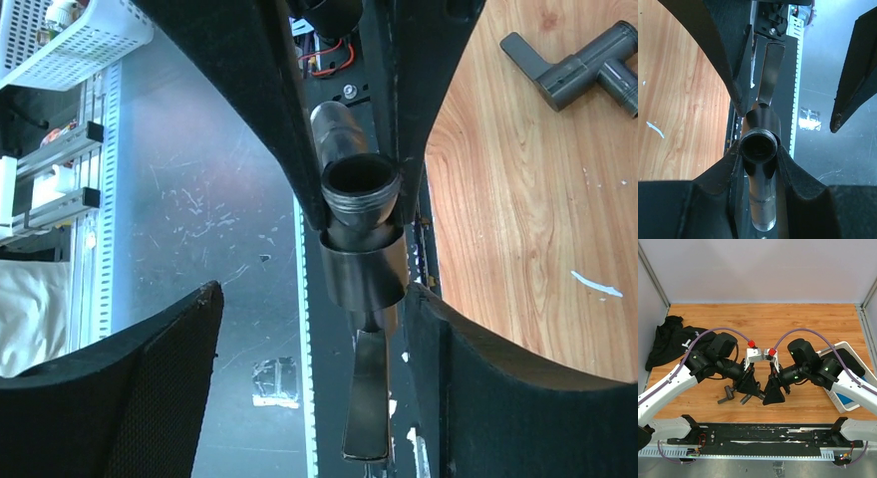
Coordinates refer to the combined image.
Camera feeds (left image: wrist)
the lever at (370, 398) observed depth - 5.1 in
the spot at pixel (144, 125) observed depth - 25.0 in
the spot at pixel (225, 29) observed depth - 2.9 in
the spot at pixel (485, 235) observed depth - 13.3 in
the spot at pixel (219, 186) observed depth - 20.6 in
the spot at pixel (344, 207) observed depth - 4.1 in
